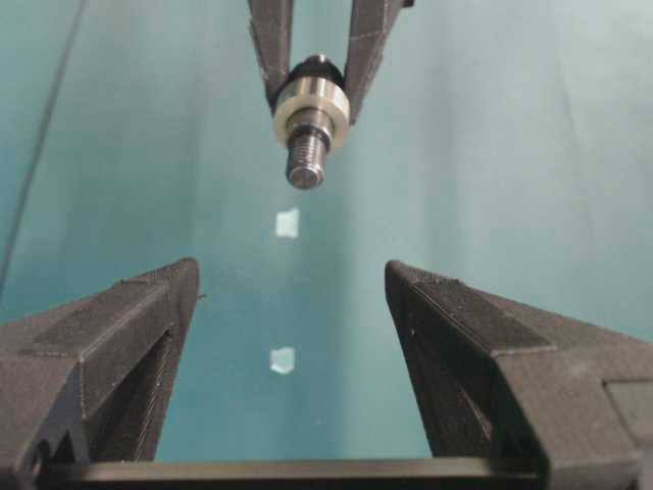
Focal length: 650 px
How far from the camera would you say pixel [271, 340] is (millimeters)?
283 mm
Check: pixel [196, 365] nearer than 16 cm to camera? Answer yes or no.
no
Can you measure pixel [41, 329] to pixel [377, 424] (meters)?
0.198 m
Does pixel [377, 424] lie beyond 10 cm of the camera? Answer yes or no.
yes
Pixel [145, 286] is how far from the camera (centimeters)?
11.7 cm
